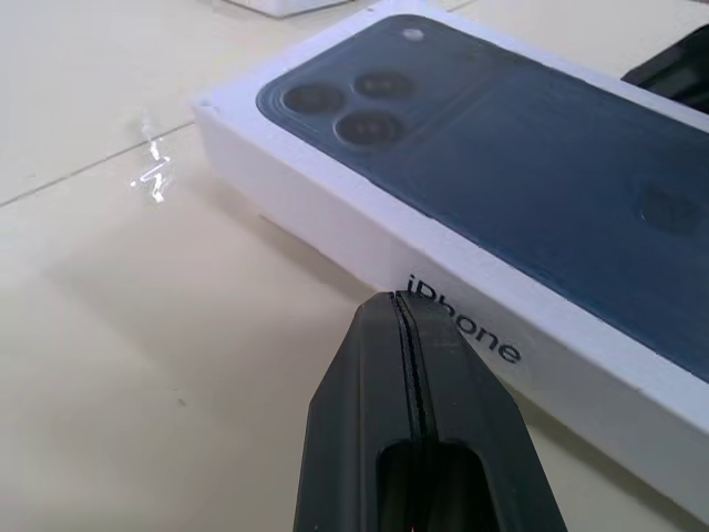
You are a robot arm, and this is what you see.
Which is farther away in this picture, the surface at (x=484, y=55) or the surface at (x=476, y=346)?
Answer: the surface at (x=484, y=55)
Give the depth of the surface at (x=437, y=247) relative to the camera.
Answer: 88 millimeters
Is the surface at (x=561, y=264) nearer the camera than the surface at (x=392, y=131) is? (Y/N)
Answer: Y
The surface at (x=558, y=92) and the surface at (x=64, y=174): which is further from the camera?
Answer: the surface at (x=64, y=174)
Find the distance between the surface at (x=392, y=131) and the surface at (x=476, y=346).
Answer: 57 millimeters
